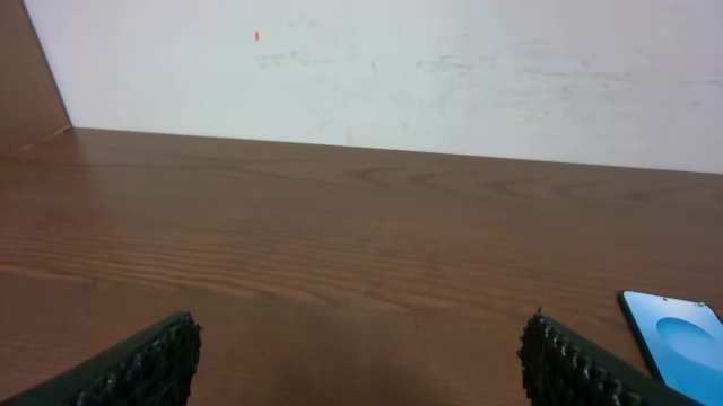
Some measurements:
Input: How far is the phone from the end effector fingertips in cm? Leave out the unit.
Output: 34.6
